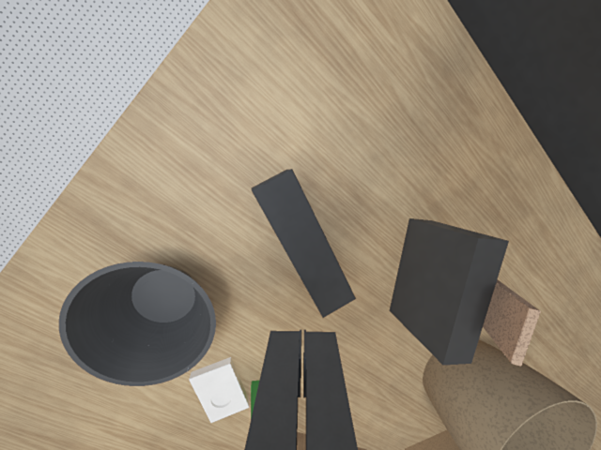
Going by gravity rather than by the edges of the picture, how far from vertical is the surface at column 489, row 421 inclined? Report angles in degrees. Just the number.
2
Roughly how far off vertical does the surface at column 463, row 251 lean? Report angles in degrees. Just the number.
0
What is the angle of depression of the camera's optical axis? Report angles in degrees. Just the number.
73
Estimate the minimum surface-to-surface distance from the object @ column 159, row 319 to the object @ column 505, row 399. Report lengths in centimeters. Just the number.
28
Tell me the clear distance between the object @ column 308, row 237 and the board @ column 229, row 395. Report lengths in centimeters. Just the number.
11
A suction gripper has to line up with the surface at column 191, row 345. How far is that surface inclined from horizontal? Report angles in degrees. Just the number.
65
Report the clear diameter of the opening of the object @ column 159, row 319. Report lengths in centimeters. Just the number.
10
